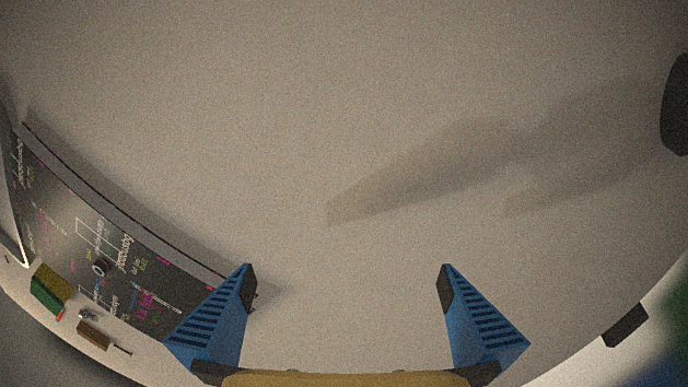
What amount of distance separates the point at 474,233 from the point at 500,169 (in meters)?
0.047

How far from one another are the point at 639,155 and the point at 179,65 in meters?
0.317

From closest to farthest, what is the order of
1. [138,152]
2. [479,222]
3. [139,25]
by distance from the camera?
[139,25] → [138,152] → [479,222]

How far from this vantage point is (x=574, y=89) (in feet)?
0.371

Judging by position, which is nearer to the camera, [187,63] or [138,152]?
[187,63]

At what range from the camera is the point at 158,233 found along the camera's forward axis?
16.6cm

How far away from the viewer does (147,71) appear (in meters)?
0.108

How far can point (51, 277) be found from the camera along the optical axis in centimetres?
19.7

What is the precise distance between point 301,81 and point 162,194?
0.361 ft

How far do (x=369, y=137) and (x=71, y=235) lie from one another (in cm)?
24.4

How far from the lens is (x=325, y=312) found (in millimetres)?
212

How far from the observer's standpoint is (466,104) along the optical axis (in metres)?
0.122

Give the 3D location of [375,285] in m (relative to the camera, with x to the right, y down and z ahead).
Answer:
(0.023, 0.066, 0.193)

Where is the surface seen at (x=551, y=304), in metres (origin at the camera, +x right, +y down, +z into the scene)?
(0.229, 0.122, 0.233)

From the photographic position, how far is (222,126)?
12.7 cm

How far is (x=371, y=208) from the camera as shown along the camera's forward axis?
15.5 centimetres

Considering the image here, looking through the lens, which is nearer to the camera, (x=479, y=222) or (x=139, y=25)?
(x=139, y=25)
